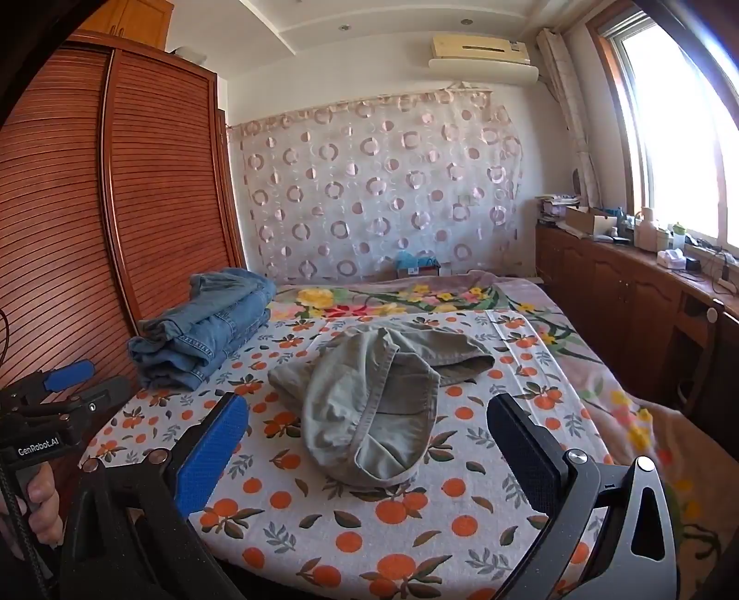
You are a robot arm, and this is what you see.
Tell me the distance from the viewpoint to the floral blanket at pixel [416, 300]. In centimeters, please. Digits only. 122.7
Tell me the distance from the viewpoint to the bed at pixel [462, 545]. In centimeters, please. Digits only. 12.2
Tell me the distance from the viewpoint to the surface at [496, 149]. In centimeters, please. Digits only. 168.4
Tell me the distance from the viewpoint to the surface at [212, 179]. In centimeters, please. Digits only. 117.7
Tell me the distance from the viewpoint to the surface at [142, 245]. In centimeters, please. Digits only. 79.2
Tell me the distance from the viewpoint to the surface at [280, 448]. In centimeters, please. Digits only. 21.7
